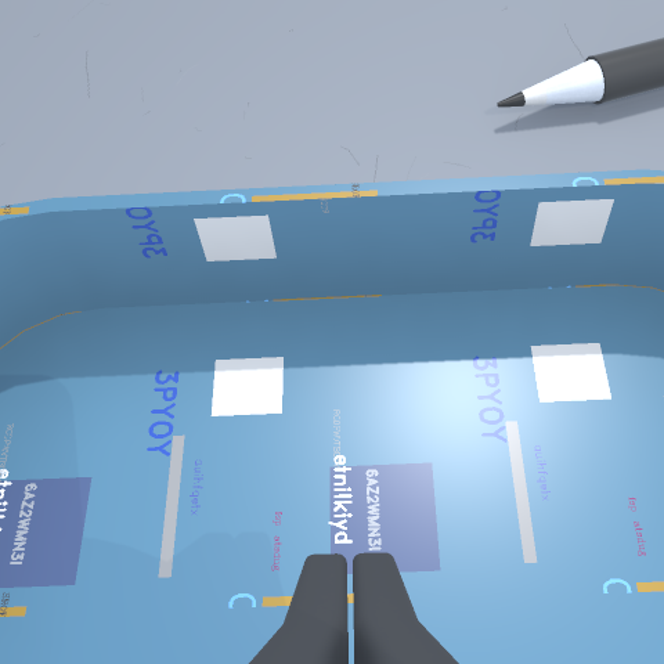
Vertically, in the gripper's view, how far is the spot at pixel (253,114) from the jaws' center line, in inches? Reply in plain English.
The gripper's vertical error to the spot at pixel (253,114), expressed in its own frame, is 3.5 inches up.

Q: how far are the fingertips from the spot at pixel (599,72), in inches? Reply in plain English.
The gap between the jaw tips and the spot at pixel (599,72) is about 7.2 inches.

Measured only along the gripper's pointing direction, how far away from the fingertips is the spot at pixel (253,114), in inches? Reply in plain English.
In the pointing direction, the distance still to close between the jaws and the spot at pixel (253,114) is 5.9 inches.

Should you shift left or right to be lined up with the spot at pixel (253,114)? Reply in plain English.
Horizontally, the spot at pixel (253,114) is offset from the gripper to the left.

